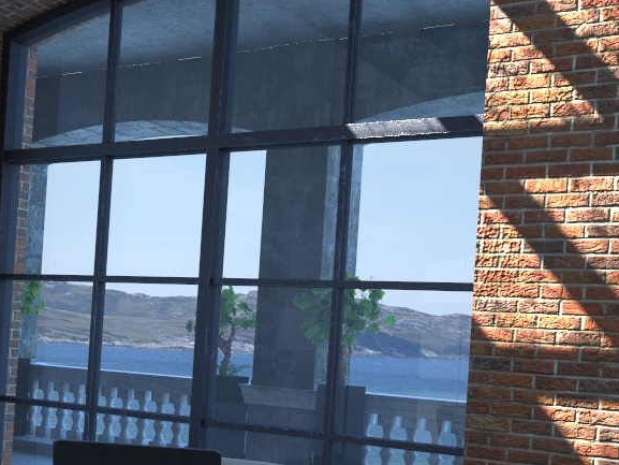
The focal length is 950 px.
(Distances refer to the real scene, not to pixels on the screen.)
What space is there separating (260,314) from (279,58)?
147cm

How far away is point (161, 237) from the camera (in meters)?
5.86

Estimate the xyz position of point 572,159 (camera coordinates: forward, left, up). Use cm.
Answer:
(421, -113, 31)

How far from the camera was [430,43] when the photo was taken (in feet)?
16.9

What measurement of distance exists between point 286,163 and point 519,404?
80.5 inches

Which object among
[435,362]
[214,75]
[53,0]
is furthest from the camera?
[53,0]

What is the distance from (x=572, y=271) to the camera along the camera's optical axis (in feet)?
13.6

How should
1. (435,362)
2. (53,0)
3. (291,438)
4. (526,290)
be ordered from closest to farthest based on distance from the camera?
(526,290) → (435,362) → (291,438) → (53,0)

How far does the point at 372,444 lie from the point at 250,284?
3.85ft

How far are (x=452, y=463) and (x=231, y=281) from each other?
1.66 meters

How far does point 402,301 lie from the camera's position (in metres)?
5.02

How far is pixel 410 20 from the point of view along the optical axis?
523 cm

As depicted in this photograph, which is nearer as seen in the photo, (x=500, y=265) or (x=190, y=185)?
(x=500, y=265)

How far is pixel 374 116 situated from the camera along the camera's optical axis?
17.2ft

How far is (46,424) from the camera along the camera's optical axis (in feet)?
20.1

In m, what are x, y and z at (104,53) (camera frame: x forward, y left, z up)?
(6.28, 1.33, 1.15)

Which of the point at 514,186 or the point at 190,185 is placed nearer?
the point at 514,186

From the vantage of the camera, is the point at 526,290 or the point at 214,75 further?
the point at 214,75

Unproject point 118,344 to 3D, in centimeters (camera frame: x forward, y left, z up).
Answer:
(592, 121, -70)

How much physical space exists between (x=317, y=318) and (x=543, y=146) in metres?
1.62

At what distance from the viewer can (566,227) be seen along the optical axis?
4.18 metres

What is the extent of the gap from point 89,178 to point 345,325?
6.94 feet

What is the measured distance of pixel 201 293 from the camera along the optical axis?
558cm
